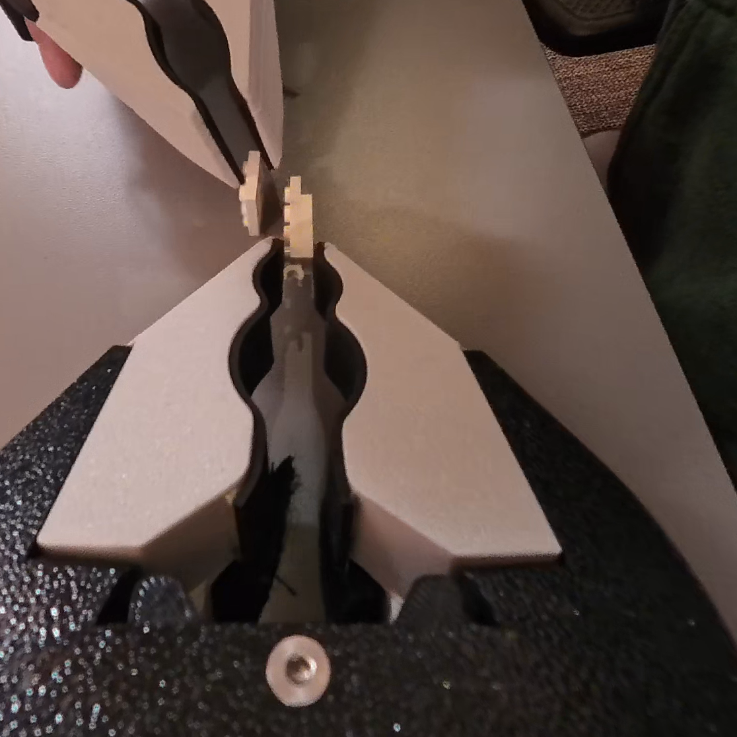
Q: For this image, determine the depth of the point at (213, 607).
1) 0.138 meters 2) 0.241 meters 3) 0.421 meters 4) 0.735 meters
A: 1
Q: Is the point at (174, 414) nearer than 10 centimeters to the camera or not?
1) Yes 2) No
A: 1
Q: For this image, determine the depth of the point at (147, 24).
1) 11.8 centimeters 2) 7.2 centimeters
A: 1
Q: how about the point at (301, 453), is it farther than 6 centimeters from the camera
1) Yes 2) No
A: 1
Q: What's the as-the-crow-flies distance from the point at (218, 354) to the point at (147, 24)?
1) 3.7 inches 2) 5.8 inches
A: 1
